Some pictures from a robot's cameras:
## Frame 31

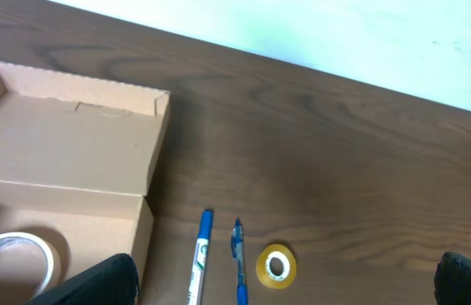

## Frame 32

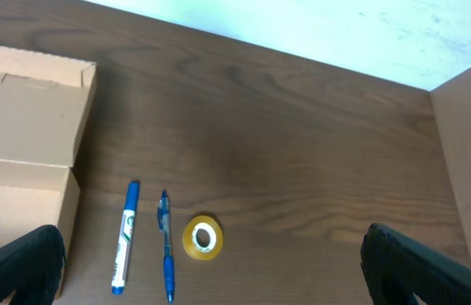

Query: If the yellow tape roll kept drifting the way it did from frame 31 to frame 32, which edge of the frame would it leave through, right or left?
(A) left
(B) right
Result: (A)
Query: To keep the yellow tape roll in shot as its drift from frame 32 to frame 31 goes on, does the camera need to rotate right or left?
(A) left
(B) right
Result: (B)
